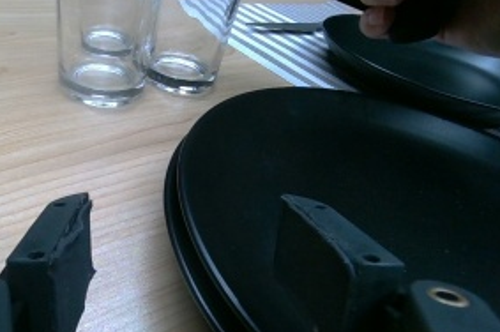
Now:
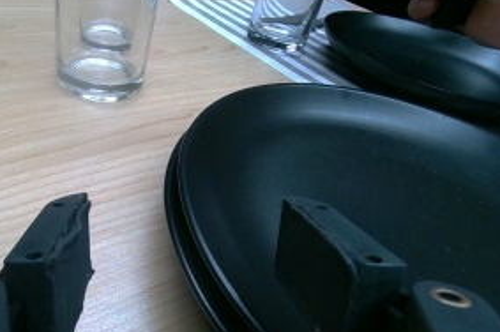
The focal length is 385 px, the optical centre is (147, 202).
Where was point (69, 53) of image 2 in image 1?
[71, 59]
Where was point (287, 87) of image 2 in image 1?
[286, 90]
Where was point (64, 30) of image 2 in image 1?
[64, 37]
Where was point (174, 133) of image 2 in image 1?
[174, 137]
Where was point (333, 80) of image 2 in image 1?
[332, 83]
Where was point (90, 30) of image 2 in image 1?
[91, 36]
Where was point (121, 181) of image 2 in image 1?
[121, 185]
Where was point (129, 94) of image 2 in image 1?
[130, 99]
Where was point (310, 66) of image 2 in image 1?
[309, 69]
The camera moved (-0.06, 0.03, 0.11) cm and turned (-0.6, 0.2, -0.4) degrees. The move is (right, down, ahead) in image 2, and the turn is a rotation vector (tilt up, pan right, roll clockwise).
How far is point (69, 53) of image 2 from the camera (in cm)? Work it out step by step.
Same point in image 1: (71, 59)
Lens distortion: small
With the camera's turn undone = (71, 59) rotated by (0.6, -0.2, 0.4) degrees = (70, 54)
Disparity in x = 70 - 69 = 1 px, too small to triangulate
Estimated depth ≈ 22.5 cm
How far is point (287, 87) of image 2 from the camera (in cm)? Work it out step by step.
Same point in image 1: (286, 90)
Lens distortion: small
With the camera's turn undone = (286, 90) rotated by (0.6, -0.2, 0.4) degrees = (286, 87)
Disparity in x = 286 - 287 = -1 px, too small to triangulate
Estimated depth ≈ 21.1 cm
